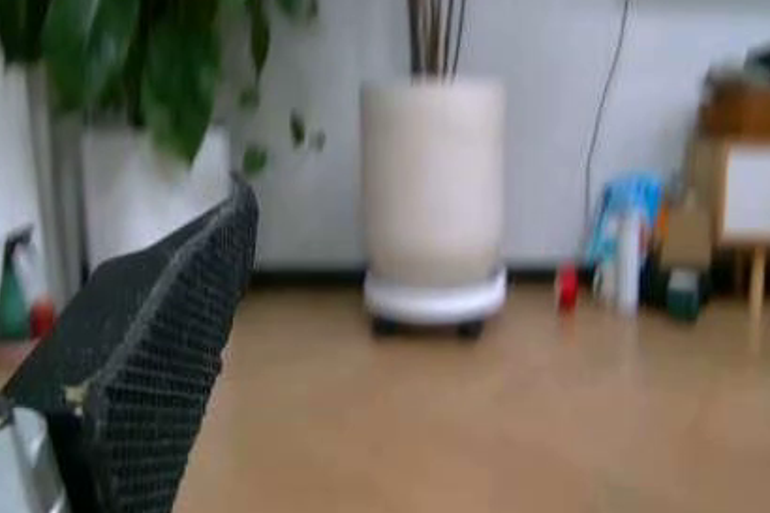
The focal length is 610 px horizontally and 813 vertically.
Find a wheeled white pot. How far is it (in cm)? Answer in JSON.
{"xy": [431, 132], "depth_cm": 152.4}
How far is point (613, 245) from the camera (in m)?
1.926
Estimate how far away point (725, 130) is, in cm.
186.5
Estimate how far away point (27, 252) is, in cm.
153.5
